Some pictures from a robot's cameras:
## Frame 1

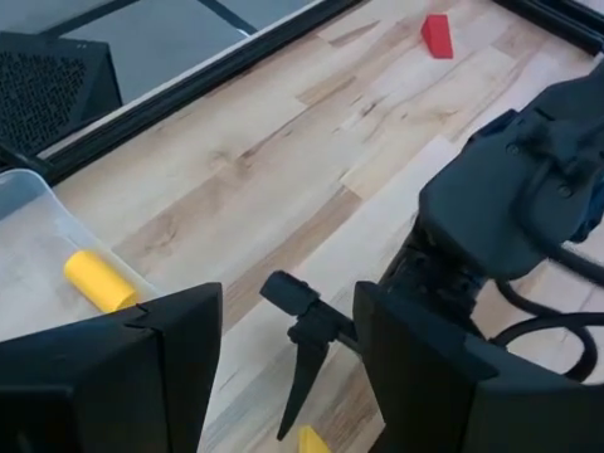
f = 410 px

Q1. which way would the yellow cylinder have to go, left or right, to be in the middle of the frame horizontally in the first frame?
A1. right

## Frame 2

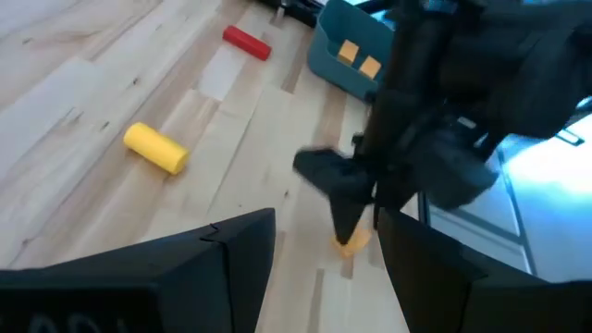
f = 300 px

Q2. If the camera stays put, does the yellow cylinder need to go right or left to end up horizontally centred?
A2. right

